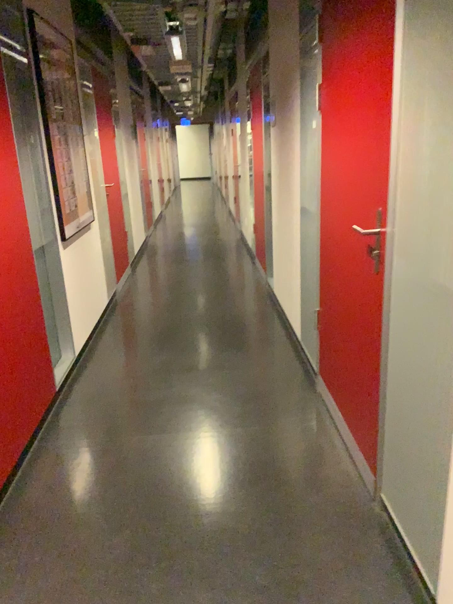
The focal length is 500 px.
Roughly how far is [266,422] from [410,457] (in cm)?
111

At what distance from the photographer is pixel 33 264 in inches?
112

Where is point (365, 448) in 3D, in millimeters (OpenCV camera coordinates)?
(555, 606, 1983)

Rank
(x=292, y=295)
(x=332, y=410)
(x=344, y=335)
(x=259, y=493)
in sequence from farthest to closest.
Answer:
(x=292, y=295)
(x=332, y=410)
(x=344, y=335)
(x=259, y=493)

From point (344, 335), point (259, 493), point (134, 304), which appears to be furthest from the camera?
point (134, 304)

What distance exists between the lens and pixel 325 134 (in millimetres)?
2324

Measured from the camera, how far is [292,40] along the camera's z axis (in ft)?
10.5

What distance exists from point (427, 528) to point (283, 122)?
9.83 feet

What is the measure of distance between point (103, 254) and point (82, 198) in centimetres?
78

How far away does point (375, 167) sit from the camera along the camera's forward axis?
1.71m

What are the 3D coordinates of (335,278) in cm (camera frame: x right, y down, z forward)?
(51, -8, 235)

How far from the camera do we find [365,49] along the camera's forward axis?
173 centimetres

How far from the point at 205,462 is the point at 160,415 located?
0.51 metres

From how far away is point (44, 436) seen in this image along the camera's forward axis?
2.55 meters

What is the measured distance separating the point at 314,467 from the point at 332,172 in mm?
1307

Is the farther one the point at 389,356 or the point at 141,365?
the point at 141,365

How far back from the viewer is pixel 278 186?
4051 mm

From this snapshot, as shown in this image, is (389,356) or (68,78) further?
(68,78)

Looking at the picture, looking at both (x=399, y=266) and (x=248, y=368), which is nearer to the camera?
(x=399, y=266)

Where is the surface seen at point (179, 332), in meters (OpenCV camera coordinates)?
(-0.36, 0.29, 3.89)

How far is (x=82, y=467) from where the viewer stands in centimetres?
228

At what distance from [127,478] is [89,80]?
3.51 m

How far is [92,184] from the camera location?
412 centimetres
